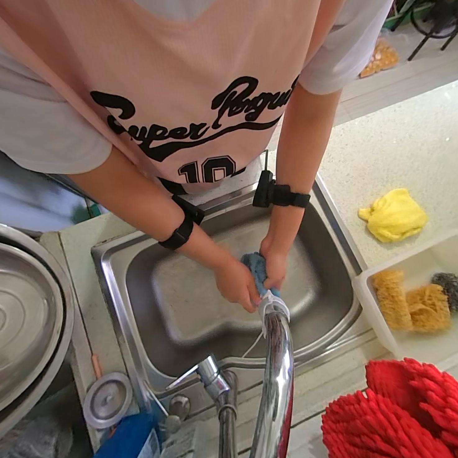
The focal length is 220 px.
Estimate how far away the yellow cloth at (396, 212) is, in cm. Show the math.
Edges: (370, 232), (418, 204)
Physical span ~ 13.2 cm
Span in pixels = sqrt((418 - 370)**2 + (232 - 204)**2) = 56 px
Depth = focal length * physical span / span in pixels = 220 * 13.2 / 56 = 51.9 cm
